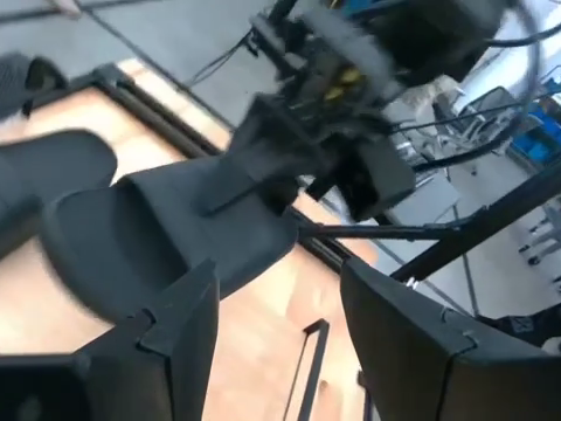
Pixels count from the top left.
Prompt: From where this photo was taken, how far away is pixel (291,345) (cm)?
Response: ~60.1 centimeters

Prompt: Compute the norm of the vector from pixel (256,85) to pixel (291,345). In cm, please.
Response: ~295.6 centimeters

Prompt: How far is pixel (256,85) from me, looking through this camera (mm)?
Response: ~3253 millimeters

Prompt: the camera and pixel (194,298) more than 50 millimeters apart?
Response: Yes

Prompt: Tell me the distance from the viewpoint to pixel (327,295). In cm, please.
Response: ~72.9 centimeters

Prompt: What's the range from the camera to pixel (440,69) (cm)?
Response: ~25.3 centimeters

